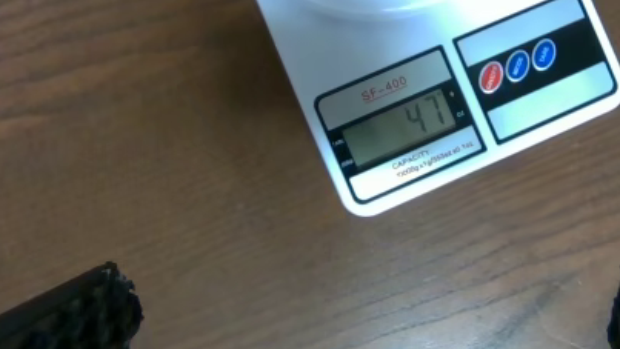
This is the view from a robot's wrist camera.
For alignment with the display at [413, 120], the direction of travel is right.
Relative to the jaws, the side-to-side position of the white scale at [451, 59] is 1.4 inches to the right.
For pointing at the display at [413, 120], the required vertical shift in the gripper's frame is down.
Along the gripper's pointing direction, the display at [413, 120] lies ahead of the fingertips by 5.8 inches.
